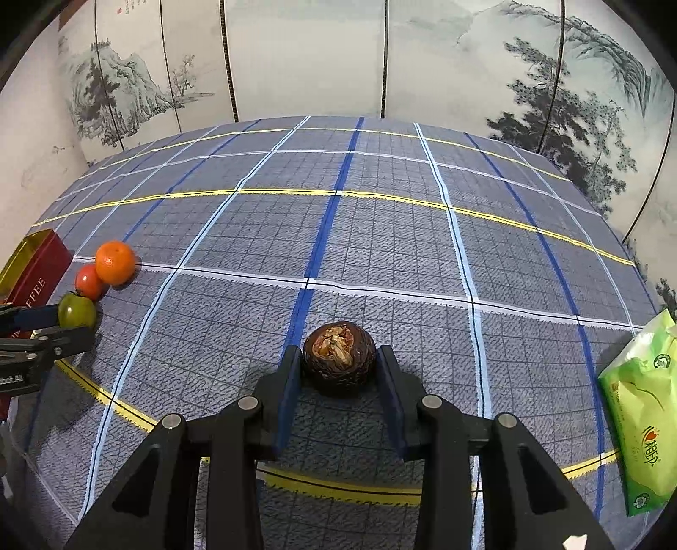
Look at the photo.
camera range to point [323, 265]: 17 cm
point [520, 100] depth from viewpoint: 44 cm
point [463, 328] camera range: 14 cm
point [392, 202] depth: 22 cm
